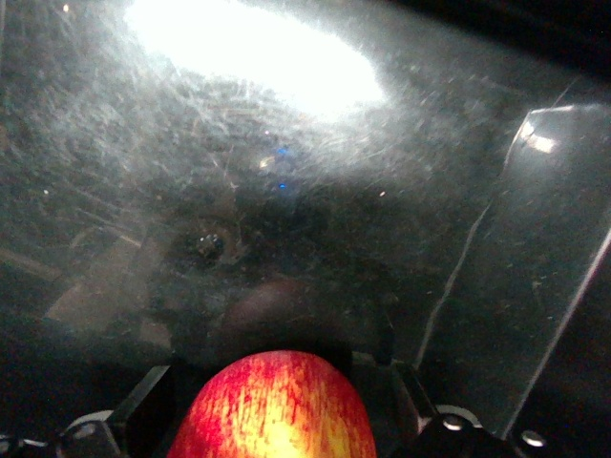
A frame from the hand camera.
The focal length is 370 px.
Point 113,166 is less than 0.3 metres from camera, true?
yes

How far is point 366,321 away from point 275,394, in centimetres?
4.9 centimetres

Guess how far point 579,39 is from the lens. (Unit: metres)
Approximately 0.126 metres.

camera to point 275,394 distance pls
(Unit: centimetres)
Point 275,394 sits about 12.1 centimetres away.

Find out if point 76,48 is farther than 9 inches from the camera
no

